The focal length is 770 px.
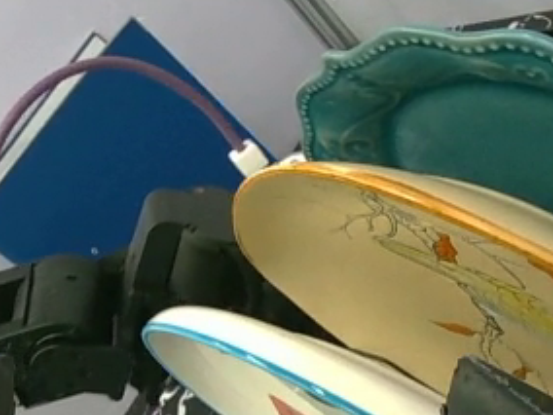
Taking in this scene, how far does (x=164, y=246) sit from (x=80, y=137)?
0.44 metres

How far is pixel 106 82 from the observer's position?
2.642ft

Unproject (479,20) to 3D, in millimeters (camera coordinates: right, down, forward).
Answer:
(248, -228, 967)

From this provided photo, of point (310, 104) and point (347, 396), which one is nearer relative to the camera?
point (347, 396)

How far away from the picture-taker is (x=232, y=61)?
1.03 m

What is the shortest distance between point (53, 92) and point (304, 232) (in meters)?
0.65

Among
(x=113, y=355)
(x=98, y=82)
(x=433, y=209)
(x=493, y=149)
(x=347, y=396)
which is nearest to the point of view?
(x=347, y=396)

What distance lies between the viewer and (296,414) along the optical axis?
1.001 ft

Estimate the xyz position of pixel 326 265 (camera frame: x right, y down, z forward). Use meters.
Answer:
(0.020, 0.025, 0.319)

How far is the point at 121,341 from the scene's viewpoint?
1.357 feet

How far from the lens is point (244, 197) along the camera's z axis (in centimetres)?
27.3

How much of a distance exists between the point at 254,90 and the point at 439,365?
0.75 meters

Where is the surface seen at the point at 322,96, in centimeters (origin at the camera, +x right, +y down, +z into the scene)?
(1.7, -4.2, 29.8)

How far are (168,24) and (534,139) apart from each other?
77.1 centimetres

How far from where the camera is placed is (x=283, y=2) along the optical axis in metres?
1.07

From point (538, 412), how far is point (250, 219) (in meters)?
0.19

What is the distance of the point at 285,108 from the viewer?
1.09m

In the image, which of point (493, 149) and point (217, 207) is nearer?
point (493, 149)

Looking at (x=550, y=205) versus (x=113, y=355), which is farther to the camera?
(x=113, y=355)

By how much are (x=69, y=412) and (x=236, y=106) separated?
455mm

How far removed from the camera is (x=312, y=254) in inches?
12.31

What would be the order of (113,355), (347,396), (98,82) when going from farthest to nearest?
1. (98,82)
2. (113,355)
3. (347,396)

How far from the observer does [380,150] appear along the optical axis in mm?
328
